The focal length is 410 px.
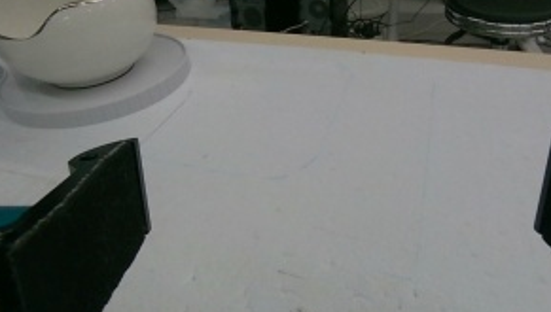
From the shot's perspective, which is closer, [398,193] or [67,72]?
[398,193]

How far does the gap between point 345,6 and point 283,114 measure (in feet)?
5.569

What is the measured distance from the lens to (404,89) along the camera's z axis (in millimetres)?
340

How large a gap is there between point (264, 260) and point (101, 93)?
0.216 meters

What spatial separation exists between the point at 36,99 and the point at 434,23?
2.214m

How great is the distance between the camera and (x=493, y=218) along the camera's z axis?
0.224 metres

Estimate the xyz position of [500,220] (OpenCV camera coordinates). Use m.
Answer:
(0.125, 0.036, 0.222)

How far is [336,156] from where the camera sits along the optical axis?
0.914 feet

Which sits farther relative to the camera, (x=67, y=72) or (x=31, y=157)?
(x=67, y=72)

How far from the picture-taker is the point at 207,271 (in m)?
0.214

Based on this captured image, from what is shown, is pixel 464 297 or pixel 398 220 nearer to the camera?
pixel 464 297

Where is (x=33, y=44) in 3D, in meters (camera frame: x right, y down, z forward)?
(-0.176, -0.081, 0.303)

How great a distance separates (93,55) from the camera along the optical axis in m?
0.320

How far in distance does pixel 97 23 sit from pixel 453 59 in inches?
13.24

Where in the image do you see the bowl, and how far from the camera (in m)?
[71,19], 0.298 m

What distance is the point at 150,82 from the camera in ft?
1.157

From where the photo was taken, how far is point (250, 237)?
0.751ft

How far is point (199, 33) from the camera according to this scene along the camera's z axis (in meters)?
0.525
